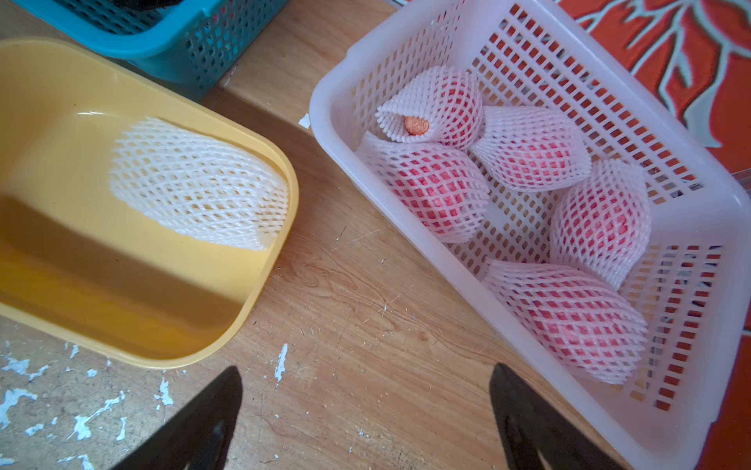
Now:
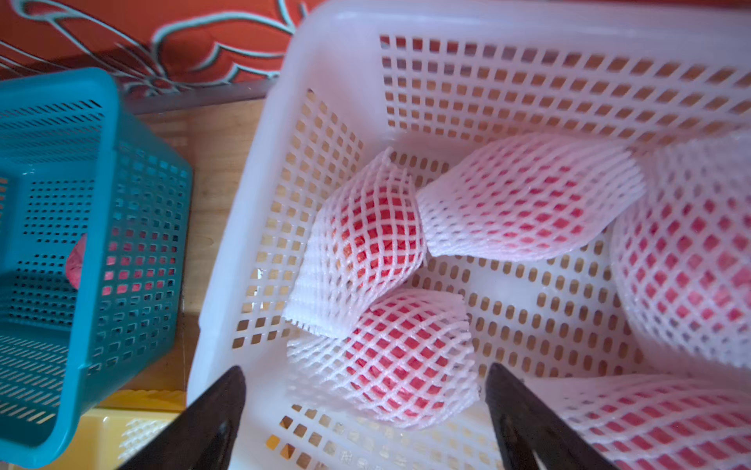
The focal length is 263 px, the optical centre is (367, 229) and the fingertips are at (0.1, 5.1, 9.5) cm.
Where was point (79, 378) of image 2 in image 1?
[195, 17]
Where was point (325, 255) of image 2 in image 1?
[426, 92]
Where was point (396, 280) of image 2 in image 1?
[458, 139]
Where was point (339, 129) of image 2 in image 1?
[451, 39]
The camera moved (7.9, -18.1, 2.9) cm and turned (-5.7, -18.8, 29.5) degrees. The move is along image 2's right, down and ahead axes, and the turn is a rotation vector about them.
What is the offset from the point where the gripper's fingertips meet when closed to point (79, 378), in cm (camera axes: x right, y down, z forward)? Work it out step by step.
In image 1: (195, 17)
Lens distortion: small, but non-square pixels can throw off triangulation
Depth ~ 17.4 cm
Right of the camera ~ -19.1 cm
Down from the camera ~ 9.2 cm
Offset = (right, down, depth) - fingertips = (-19.1, 9.2, 17.4) - (0.1, 5.1, 9.5) = (-19.2, 4.1, 7.9) cm
If I closed now, would that point be between the fingertips? no
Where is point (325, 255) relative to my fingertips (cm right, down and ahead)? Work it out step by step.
In image 1: (426, 92)
Lens distortion: small
Without the rotation = (426, 92) rotated by (5.7, 18.8, -29.5) degrees = (430, 6)
Shift in y = 6 - 255 = -249 px
Pixels from centre = 6 - 229 = -223 px
Depth = (focal length * move down - pixels from centre * move ahead) / shift = (263 * (-18.1) - (-223) * 2.9) / (-249) = (-4760.3 - (-646.7)) / (-249) = -4113.6 / (-249) = 16.5 cm
Right of the camera = (x - centre x) * depth / focal length = (325 - 367) * 16.5 / 263 = -2.6 cm
Down from the camera = (y - centre y) * depth / focal length = (255 - 229) * 16.5 / 263 = 1.6 cm
Offset = (right, down, depth) - fingertips = (-2.6, 1.6, 16.5) - (0.1, 5.1, 9.5) = (-2.7, -3.5, 7.0) cm
If I closed now, would that point be between the fingertips? no
